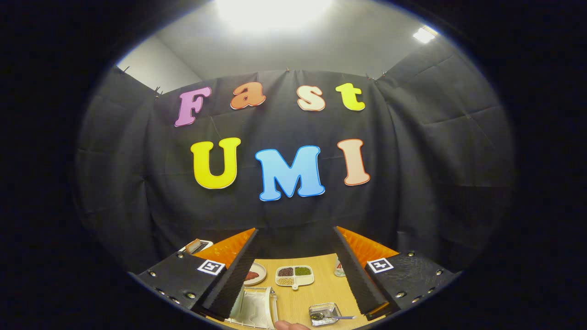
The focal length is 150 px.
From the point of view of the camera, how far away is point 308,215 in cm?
70.6

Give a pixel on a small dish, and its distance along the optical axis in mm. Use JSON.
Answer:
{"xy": [255, 274], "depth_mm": 454}

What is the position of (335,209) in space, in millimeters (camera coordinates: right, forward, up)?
(188, 725, -226)

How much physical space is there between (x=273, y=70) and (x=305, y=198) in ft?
2.809

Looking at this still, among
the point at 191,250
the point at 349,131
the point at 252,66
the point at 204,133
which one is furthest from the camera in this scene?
the point at 252,66

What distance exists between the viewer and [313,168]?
70.6 cm

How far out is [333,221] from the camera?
724 millimetres

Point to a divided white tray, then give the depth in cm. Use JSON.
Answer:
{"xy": [294, 276], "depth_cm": 44.7}

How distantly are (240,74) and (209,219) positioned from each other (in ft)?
3.107

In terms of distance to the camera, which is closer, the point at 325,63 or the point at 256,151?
the point at 256,151

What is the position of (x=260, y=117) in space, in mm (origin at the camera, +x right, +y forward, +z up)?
(-184, 674, 302)

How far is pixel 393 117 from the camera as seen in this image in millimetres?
747

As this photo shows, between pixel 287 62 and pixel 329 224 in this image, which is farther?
pixel 287 62

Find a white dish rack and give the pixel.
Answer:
(254,308)

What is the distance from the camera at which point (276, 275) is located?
455mm

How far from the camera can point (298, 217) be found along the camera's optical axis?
27.54 inches

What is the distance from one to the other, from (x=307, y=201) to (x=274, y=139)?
1.217 feet

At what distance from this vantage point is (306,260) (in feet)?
1.914

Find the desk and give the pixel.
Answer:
(316, 293)

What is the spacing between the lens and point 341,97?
0.754 meters

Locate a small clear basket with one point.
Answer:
[324,314]

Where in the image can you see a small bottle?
[339,268]

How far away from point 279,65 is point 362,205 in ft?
5.968
